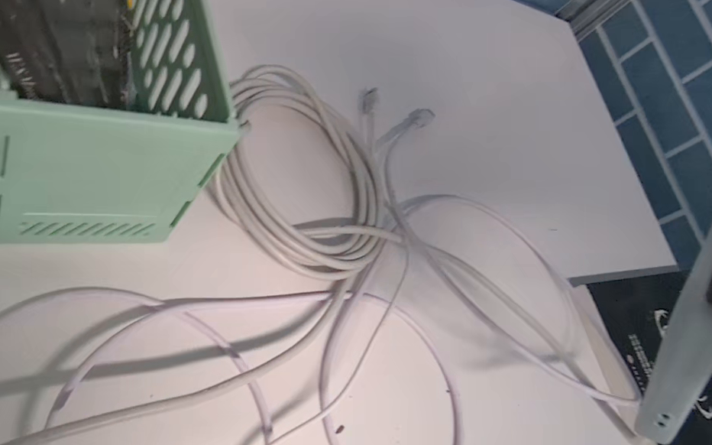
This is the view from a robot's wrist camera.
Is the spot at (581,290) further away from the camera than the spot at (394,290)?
yes
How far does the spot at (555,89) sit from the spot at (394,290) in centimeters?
37.1 centimetres
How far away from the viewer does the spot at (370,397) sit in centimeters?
29.3 centimetres
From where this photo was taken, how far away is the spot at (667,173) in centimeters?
69.2 centimetres
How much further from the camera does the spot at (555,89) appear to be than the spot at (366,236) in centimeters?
28.3 centimetres
